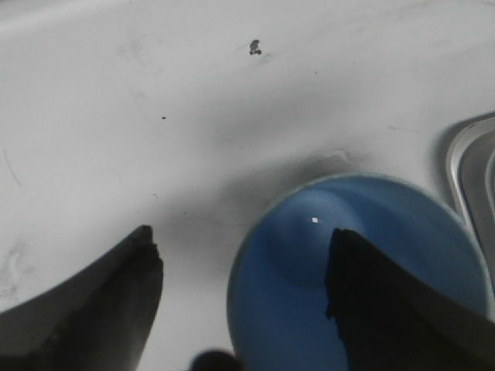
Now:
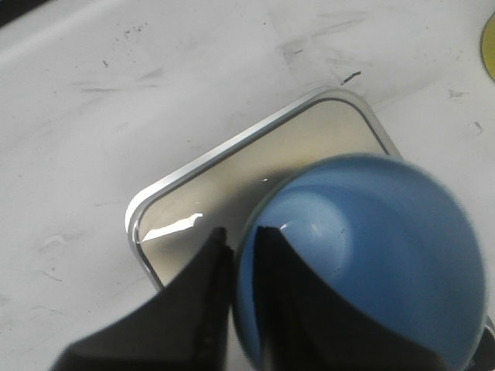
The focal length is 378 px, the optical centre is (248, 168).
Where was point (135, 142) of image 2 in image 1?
[454, 67]
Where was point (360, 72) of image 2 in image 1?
out of view
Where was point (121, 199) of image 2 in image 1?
[421, 128]
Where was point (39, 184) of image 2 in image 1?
[335, 88]
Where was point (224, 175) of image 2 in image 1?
out of view
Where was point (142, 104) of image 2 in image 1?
[472, 24]
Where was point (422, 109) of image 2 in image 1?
out of view
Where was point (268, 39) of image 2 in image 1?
out of view
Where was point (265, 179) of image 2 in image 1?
out of view
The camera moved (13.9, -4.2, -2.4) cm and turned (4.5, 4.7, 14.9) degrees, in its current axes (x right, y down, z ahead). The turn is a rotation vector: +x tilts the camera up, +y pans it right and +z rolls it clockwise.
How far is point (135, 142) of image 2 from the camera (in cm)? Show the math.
Same point in image 1: (454, 67)
Lens distortion: small
With the camera's turn undone = (454, 67) rotated by (-4.5, -4.7, -14.9) degrees = (385, 58)
Disparity in x = 385 − 135 = 250 px
Pixels from centre = 385 − 248 = 137 px
Depth = (focal length × move right − pixels from centre × move ahead) / disparity = (378 × 13.9 − 137 × (-2.4)) / 250 = (5254.2 − (-328.8)) / 250 = 5583 / 250 = 22.3 cm
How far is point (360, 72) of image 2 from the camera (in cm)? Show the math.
Same point in image 1: out of view, so can't triangulate
Estimated depth ≈ 24.0 cm
